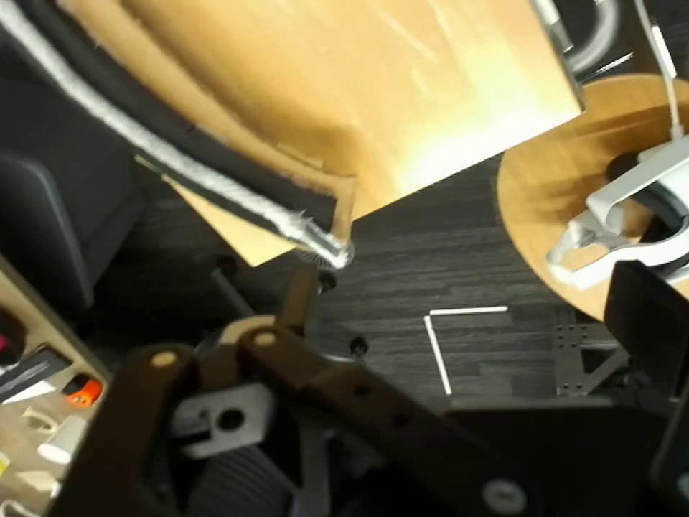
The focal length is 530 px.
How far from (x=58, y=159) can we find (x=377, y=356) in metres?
1.31

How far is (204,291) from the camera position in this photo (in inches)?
80.99

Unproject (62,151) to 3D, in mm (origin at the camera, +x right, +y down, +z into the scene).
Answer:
(-697, -267, 1363)

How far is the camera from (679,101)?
1.927ft

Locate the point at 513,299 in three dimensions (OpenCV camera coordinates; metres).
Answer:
(0.584, 0.140, 1.784)

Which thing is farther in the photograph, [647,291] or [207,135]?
[207,135]

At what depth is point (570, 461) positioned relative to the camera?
0.08m

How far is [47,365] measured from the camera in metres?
1.23

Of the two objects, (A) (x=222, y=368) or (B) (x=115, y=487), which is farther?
(A) (x=222, y=368)

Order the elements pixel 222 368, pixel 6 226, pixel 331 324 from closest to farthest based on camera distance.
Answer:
pixel 222 368, pixel 6 226, pixel 331 324

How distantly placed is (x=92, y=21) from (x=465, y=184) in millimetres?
1235

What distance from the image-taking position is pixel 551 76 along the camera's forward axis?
47.0 cm

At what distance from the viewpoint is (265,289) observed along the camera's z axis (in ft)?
6.42

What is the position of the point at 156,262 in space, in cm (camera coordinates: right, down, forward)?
(-70.5, 1.5, 203.5)

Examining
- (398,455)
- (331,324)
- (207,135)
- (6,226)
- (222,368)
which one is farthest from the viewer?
(331,324)

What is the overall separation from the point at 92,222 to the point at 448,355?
1306 mm

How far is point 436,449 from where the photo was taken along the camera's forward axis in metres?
0.07

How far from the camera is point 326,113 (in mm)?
552

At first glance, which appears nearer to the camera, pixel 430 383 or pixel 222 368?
pixel 222 368

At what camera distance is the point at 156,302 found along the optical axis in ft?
7.14

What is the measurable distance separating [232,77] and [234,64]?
0.01 m

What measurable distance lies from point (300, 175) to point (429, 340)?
1541 millimetres
